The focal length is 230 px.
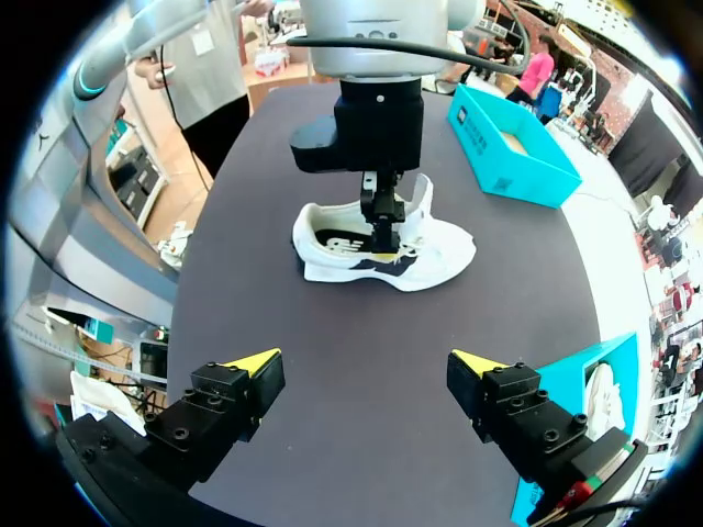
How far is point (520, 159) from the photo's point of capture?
0.371 m

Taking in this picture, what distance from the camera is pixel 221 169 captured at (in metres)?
0.458

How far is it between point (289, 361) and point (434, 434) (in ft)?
0.815

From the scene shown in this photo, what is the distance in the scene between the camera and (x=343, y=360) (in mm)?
319

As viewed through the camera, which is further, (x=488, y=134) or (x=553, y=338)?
(x=488, y=134)

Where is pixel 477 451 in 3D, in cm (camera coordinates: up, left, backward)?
(-30.2, -18.3, -26.2)

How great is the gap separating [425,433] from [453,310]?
0.206 m

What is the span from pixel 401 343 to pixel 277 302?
20.3cm

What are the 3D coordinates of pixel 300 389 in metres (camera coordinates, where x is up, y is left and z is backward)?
(-0.173, 0.096, -0.295)

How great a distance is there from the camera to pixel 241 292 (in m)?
0.345

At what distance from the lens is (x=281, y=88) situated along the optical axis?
66.5 centimetres

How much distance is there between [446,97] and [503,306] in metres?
0.858

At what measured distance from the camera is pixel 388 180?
0.188 metres

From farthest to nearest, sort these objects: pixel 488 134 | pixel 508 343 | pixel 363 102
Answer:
pixel 488 134, pixel 508 343, pixel 363 102

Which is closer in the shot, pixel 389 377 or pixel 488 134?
pixel 389 377

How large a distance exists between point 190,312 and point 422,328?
40.1cm

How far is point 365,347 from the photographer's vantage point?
12.96 inches

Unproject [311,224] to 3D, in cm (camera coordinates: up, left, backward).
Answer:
(6.2, 7.5, -30.6)

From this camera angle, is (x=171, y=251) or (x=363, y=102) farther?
(x=171, y=251)

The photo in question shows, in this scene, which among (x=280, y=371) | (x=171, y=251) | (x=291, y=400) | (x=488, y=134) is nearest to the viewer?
(x=280, y=371)

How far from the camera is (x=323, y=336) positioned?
13.02 inches

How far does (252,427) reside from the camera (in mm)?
69

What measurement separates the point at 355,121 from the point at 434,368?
1.096 ft
